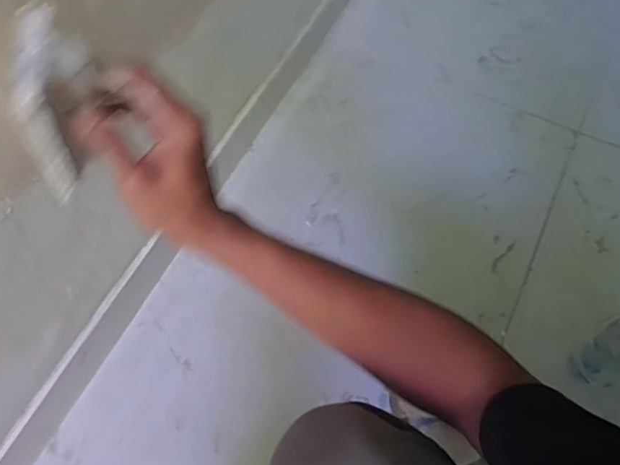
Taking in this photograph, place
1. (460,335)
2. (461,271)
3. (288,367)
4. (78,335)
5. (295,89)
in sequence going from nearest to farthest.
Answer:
(460,335) → (78,335) → (288,367) → (461,271) → (295,89)

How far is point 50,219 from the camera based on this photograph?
54.7cm

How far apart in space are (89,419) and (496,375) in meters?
0.565

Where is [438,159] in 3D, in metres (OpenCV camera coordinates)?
(0.219, -0.126, 0.979)

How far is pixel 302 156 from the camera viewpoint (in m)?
0.963

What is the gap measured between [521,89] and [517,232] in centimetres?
29.9

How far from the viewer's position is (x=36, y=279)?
22.44 inches

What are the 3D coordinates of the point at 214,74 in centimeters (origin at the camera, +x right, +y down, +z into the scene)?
(-13.1, -21.5, 75.0)

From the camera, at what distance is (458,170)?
964 mm

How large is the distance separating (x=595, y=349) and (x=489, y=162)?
1.171 feet

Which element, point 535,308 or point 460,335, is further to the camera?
point 535,308

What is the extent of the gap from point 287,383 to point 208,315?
0.147m

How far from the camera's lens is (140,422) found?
2.494 feet

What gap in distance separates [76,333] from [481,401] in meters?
0.490

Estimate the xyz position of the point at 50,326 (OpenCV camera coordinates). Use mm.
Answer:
(-301, 109, 639)

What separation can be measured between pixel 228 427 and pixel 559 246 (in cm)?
56.7

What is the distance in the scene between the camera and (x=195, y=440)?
0.755 m

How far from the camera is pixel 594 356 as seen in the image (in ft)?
2.416

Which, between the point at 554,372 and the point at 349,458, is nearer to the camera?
the point at 349,458

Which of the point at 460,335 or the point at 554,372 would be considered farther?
the point at 554,372

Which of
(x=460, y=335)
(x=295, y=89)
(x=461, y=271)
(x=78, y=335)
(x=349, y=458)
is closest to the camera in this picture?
(x=349, y=458)

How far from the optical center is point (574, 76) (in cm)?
104.6

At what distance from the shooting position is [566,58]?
41.99 inches
